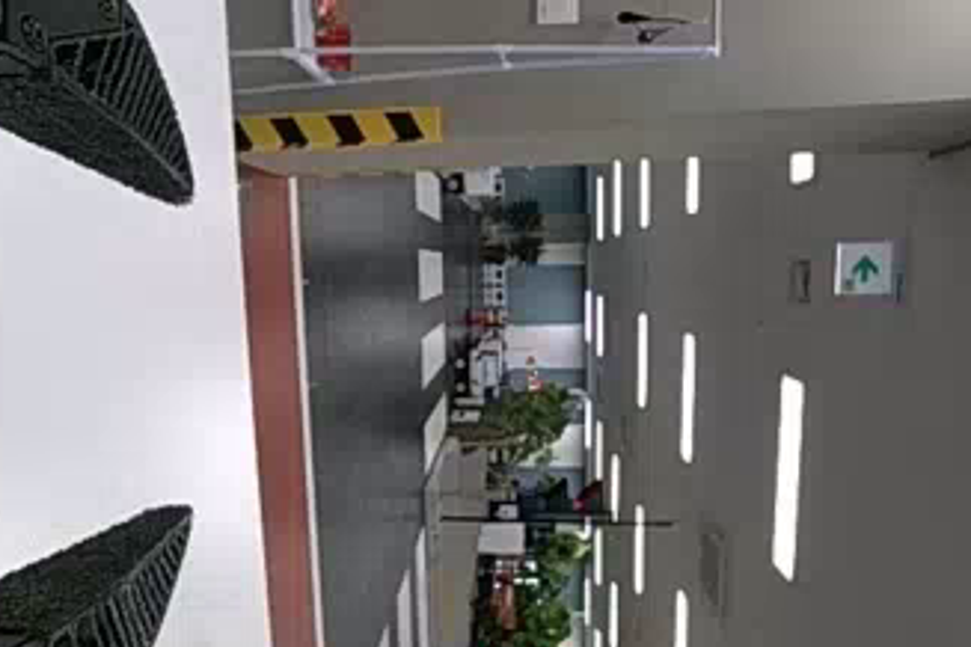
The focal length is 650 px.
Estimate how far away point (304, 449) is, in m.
3.138
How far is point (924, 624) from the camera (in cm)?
262.5
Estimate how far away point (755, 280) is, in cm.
453.9
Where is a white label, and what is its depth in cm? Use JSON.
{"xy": [865, 259], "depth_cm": 274.1}
